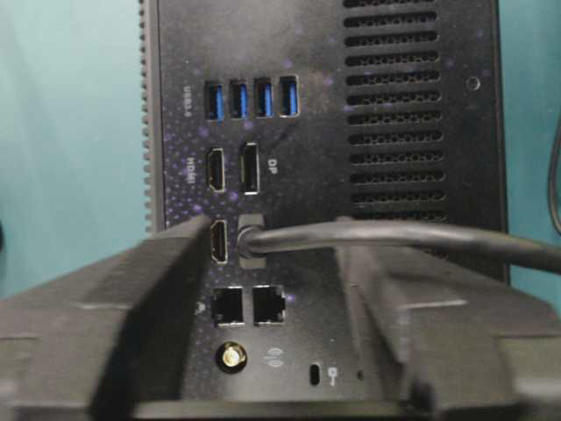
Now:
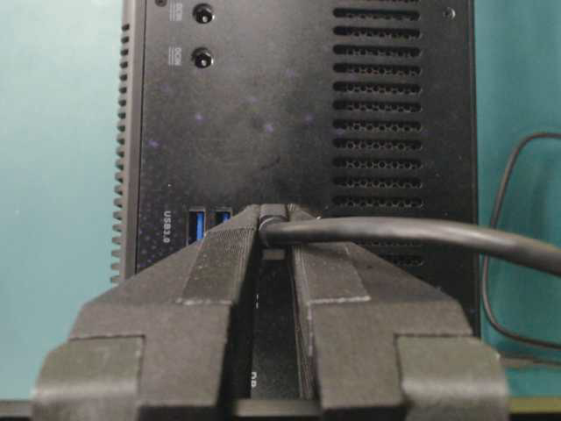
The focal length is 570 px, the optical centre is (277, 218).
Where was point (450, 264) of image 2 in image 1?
[472, 117]
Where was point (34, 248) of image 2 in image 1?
[115, 175]
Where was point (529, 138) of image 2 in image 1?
out of view
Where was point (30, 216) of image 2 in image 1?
[109, 145]
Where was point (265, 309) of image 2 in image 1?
[283, 173]
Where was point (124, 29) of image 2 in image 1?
out of view
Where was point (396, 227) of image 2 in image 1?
moved
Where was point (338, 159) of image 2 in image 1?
[350, 19]
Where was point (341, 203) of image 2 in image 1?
[355, 65]
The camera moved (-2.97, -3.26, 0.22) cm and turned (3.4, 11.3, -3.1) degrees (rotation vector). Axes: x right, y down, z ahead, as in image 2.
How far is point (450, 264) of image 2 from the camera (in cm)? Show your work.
Same point in image 1: (472, 117)
Lens distortion: small
Corrected for the turn = (472, 117) rotated by (-3.4, -11.3, 3.1) degrees = (356, 163)
Disparity in y = 163 - 264 = -101 px
Pixels from centre = 163 - 218 = -55 px
Depth = (focal length * move down - pixels from centre * move ahead) / disparity = (570 * (-3.26) - (-55) * 0.22) / (-101) = (-1858.2 - (-12.1)) / (-101) = -1846.1 / (-101) = 18.3 cm
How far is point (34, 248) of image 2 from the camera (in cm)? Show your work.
Same point in image 1: (115, 175)
Lens distortion: small
Corrected for the turn = (115, 175) rotated by (-3.4, -11.3, 3.1) degrees = (-13, 194)
Disparity in y = 194 - 248 = -54 px
Pixels from centre = 194 - 218 = -24 px
Depth = (focal length * move down - pixels from centre * move ahead) / disparity = (570 * (-3.26) - (-24) * 0.22) / (-54) = (-1858.2 - (-5.28)) / (-54) = -1852.92 / (-54) = 34.3 cm
